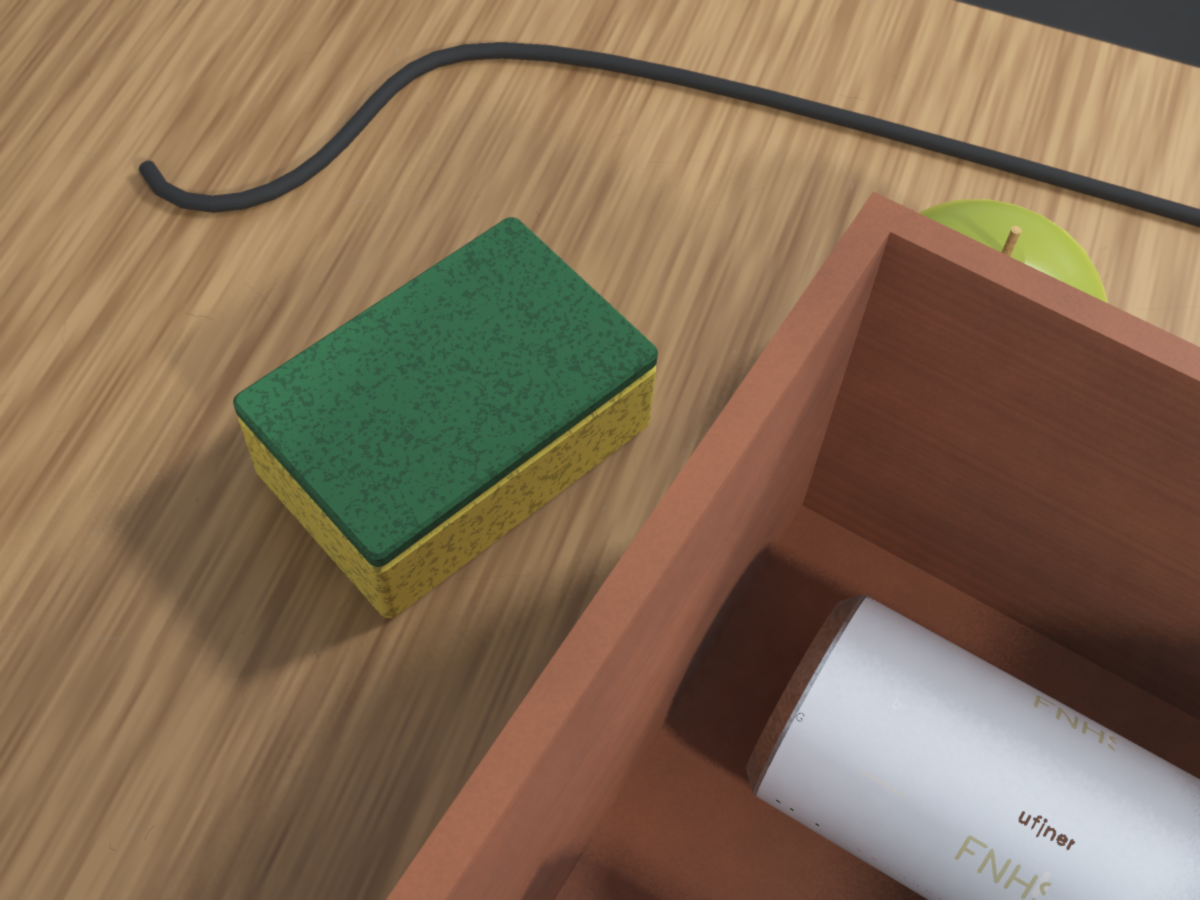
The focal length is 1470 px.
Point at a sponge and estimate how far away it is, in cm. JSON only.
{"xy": [448, 412], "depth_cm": 37.1}
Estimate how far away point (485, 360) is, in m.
0.38
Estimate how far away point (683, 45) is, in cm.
49.0
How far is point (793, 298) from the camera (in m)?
0.44
